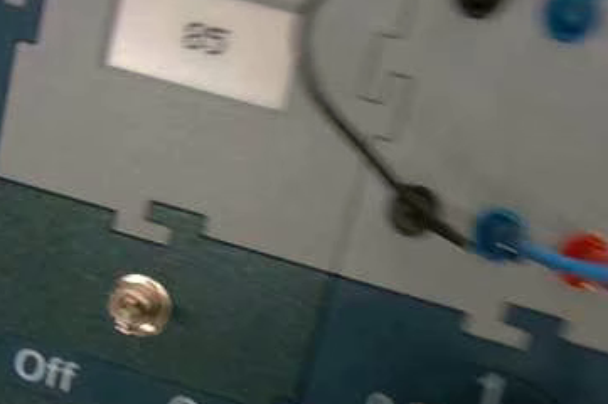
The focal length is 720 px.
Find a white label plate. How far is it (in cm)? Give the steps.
Location: (201, 39)
Opposite edges: (115, 17), (291, 63)
Apparent size = √((291 − 115)² + (63 − 17)²) = 182 px
Actual size ≈ 4.9 cm
Depth = focal length × actual size ÷ apparent size = 720 × 4.9 ÷ 182 = 19.4 cm
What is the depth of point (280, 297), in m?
0.194
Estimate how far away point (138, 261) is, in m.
0.197
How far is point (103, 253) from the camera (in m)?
0.198
